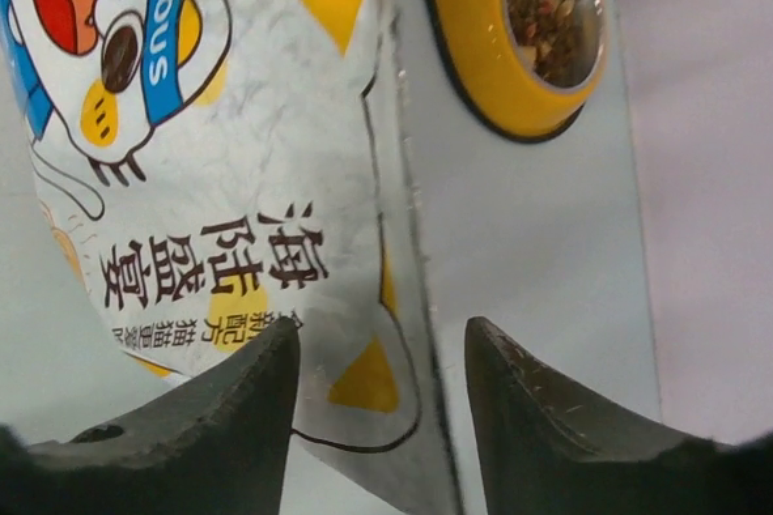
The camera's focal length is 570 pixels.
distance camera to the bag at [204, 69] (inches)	6.3
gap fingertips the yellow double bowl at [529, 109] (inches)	16.3
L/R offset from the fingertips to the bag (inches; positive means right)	-1.9
